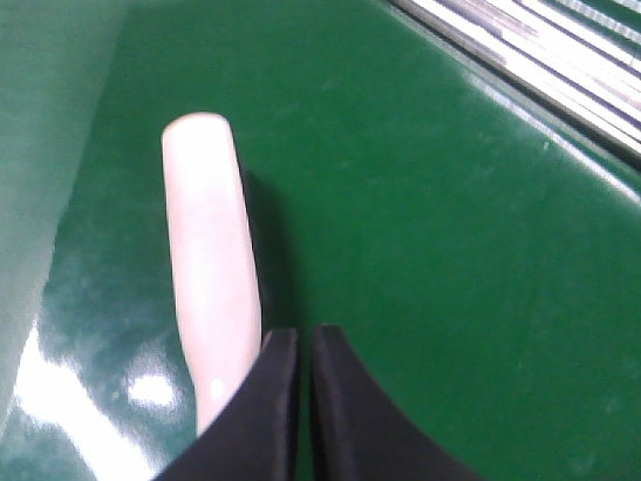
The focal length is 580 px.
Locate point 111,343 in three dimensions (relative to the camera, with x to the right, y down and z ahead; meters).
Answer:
(-0.110, 0.054, 0.305)

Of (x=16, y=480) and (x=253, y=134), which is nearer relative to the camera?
(x=16, y=480)

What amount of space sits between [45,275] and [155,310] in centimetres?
7.0

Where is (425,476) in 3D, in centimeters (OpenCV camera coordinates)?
(1.3, 2.8, 7.1)

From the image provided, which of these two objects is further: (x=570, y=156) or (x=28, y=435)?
(x=570, y=156)

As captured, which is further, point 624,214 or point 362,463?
point 624,214

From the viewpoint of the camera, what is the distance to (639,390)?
28.9 cm

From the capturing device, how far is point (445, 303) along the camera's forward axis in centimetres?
31.2

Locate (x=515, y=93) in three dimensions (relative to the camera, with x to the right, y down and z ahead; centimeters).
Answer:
(12.8, -9.7, 38.6)

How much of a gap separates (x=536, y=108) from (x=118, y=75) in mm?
284

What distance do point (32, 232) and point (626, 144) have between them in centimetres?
36.3

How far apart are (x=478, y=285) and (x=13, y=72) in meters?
0.349

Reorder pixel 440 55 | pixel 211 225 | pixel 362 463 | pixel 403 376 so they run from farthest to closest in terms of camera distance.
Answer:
1. pixel 440 55
2. pixel 403 376
3. pixel 211 225
4. pixel 362 463

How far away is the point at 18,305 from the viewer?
31.7cm

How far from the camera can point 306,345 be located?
12.01 inches

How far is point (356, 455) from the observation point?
0.248 feet

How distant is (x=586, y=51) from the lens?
405 mm

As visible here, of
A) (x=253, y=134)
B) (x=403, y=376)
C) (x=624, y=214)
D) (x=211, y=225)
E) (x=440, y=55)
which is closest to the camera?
(x=211, y=225)

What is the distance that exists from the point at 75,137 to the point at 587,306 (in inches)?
12.74

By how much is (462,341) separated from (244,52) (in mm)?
252

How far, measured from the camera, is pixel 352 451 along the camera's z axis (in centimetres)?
7.7

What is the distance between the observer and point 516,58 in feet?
1.320

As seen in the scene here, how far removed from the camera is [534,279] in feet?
1.044
